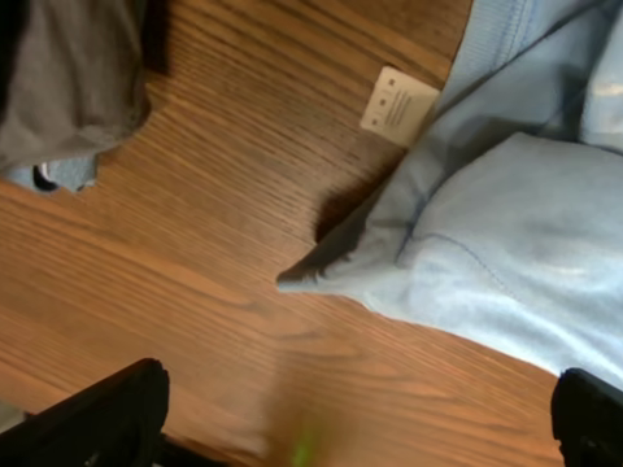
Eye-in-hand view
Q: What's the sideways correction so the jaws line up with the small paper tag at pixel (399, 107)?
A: Right by 1.5cm
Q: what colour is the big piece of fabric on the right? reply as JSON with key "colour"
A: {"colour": "light blue"}
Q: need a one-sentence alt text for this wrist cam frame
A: Rumpled clothing and a small tag on a wooden surface, seen from above between two dark gripper fingers.
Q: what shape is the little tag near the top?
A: roughly rectangular
